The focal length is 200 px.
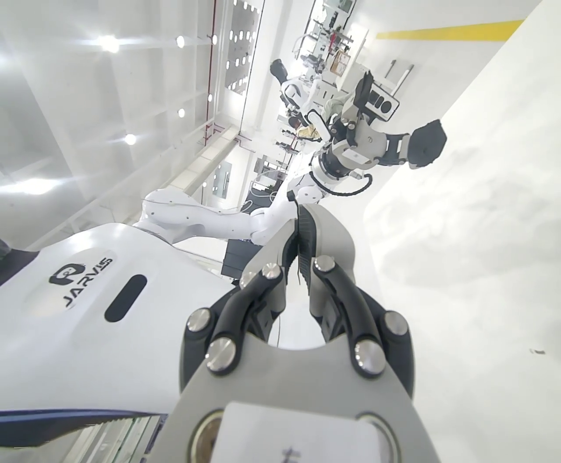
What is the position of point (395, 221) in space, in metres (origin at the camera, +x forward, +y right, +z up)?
(0.510, 0.258, -0.013)

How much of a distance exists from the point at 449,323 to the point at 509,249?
0.459ft

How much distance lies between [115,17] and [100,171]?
9.162 feet

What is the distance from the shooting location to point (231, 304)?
73 millimetres

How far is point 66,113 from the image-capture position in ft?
10.86

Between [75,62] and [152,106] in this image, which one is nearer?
[75,62]

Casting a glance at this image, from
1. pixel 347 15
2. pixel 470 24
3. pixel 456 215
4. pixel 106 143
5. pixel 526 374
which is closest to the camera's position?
pixel 526 374

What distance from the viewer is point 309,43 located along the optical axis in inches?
220.50

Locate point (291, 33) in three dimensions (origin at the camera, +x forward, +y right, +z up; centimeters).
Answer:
(562.8, -17.9, 526.1)

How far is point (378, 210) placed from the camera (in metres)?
0.60

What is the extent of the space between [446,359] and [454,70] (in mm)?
2096

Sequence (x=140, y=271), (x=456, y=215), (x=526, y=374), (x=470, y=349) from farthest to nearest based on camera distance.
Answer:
1. (x=456, y=215)
2. (x=140, y=271)
3. (x=470, y=349)
4. (x=526, y=374)

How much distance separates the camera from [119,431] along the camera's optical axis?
352.8 centimetres

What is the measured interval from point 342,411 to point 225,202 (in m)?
7.76

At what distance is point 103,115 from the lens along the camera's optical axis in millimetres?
3802

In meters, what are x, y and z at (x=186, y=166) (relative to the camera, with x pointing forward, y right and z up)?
(6.333, -3.598, 1.622)

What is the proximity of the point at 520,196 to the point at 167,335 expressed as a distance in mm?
572

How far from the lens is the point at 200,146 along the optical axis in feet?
21.70

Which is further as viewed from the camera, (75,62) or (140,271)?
(75,62)

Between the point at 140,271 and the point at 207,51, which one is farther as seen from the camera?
the point at 207,51

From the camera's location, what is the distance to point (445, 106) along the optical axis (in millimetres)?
1488

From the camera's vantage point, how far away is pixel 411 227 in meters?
0.45

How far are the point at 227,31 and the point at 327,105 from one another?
498.7 cm
